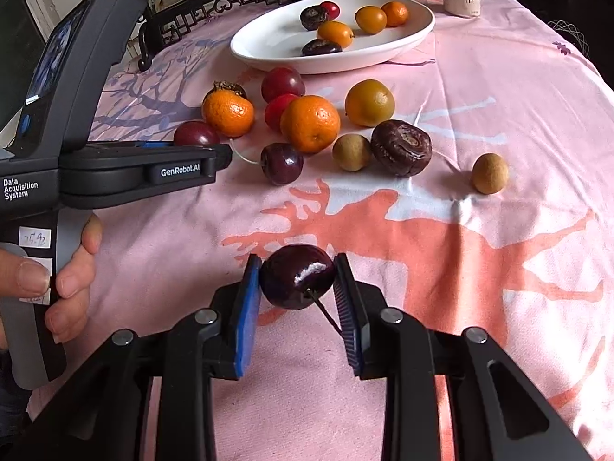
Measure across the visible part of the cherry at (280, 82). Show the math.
True size ≈ 3.6 cm
Endpoints: (261, 87), (302, 78)
Size in the image = √((302 - 261)² + (87 - 78)²) = 42 px
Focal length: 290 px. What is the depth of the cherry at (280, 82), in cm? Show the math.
Depth = focal length × true size / size in the image = 290 × 3.6 / 42 = 24.9 cm
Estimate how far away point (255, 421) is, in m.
0.101
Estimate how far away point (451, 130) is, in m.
0.187
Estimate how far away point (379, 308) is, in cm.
8.0
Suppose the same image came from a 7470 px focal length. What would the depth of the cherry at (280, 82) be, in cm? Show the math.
Depth = focal length × true size / size in the image = 7470 × 3.6 / 42 = 640.3 cm
